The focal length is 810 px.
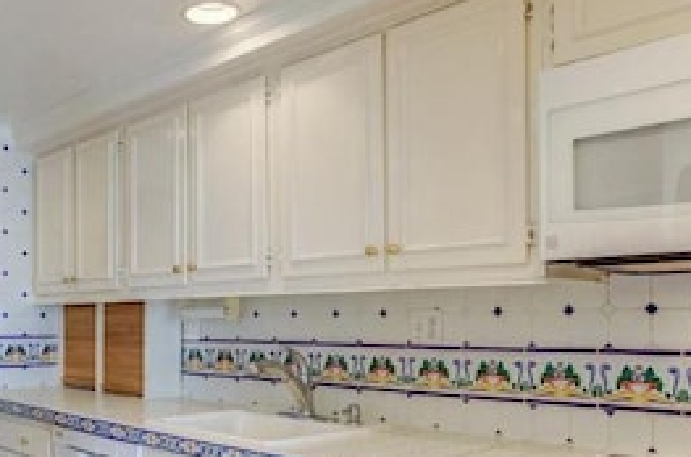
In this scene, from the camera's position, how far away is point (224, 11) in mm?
2549

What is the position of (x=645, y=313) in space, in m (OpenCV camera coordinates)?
(0.72, 0.22, 2.17)

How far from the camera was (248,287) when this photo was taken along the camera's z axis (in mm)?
2720

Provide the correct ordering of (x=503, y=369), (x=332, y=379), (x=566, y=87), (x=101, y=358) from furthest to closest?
(x=101, y=358) > (x=332, y=379) > (x=503, y=369) > (x=566, y=87)

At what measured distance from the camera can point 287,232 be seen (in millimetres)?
2592

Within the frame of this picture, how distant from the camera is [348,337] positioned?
284 centimetres

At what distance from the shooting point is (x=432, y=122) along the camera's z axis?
2.24 m

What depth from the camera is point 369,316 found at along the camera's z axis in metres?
2.78

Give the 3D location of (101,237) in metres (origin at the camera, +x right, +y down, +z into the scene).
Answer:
(-1.05, 0.04, 3.38)

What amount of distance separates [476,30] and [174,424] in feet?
4.87

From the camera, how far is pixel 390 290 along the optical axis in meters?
2.48

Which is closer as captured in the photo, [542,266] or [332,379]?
[542,266]

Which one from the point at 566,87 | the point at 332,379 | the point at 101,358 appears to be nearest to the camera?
the point at 566,87

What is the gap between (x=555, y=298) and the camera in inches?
91.5

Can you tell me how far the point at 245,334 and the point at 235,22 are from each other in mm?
1235

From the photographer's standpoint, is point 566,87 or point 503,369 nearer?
point 566,87

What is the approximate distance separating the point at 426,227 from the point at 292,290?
0.56m

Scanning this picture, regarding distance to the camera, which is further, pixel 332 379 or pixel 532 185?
pixel 332 379

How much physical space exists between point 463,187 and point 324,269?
520 mm

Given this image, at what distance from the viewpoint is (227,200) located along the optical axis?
2822 mm

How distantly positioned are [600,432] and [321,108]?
1.19 meters

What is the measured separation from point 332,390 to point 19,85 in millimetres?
1739

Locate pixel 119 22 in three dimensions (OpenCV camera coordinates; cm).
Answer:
(-72, -65, 259)
